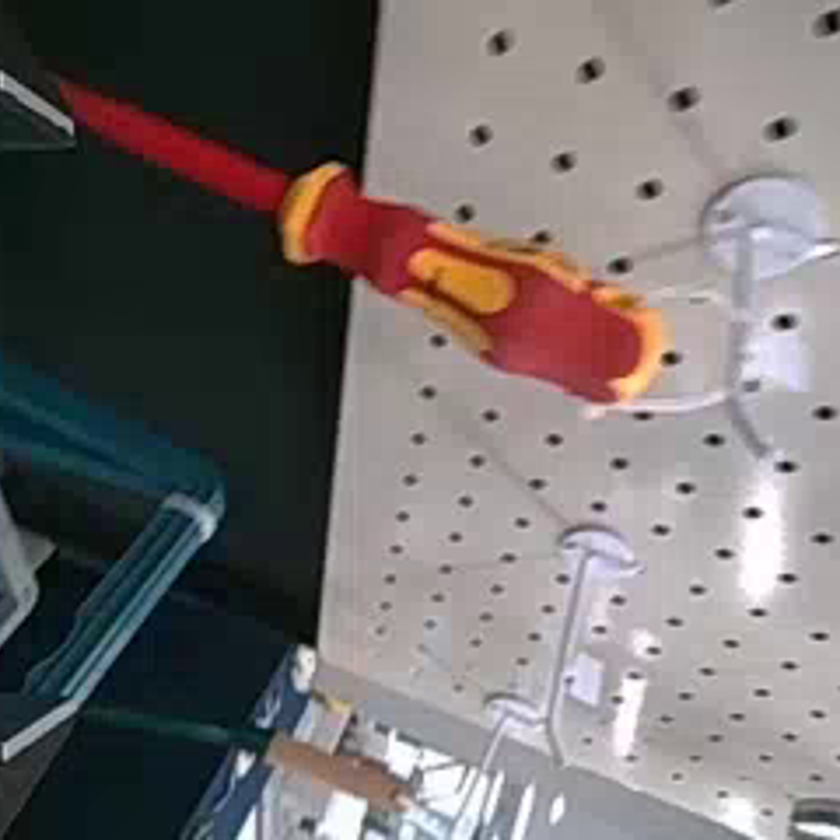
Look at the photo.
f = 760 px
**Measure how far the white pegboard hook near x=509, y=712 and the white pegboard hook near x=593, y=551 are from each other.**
about 17.7 cm

